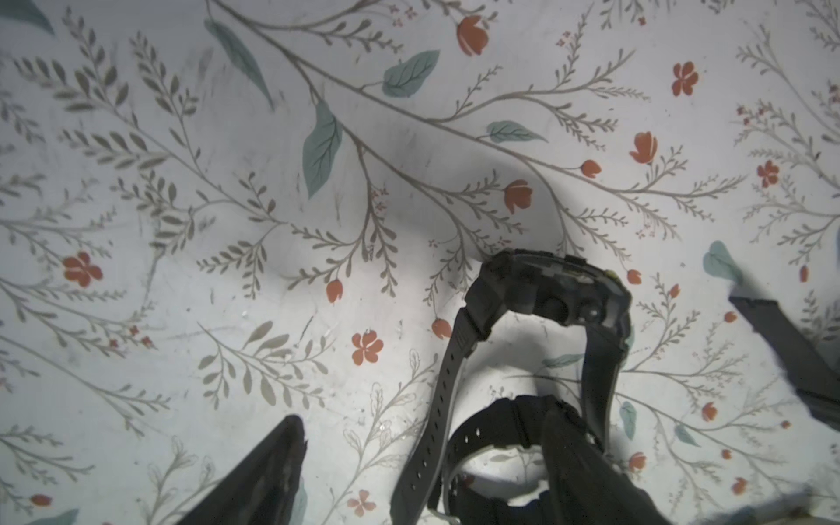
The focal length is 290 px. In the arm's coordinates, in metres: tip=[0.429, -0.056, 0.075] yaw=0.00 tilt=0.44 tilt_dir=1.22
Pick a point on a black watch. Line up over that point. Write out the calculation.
Black watch: pixel (550, 291)
Where the gripper would land: (401, 360)
Gap right in the image ≈ 0.049 m
Gap up in the image ≈ 0.040 m
Image right, in the arm's axes = (cos(yaw), sin(yaw)) = (cos(0.00), sin(0.00)) = (1.000, 0.000)
Image up, in the arm's axes = (-sin(yaw), cos(yaw)) = (0.000, 1.000)
Move = gap right × image right + gap up × image up = 0.049 × (1.000, 0.000) + 0.040 × (0.000, 1.000) = (0.049, 0.040) m
Target = tip + move = (0.429, -0.056) + (0.049, 0.040) = (0.478, -0.016) m
Length of the move = √(0.049² + 0.040²) = 0.063 m
Lined up already (within 0.02 m)? 0.063 ≥ 0.02, so no
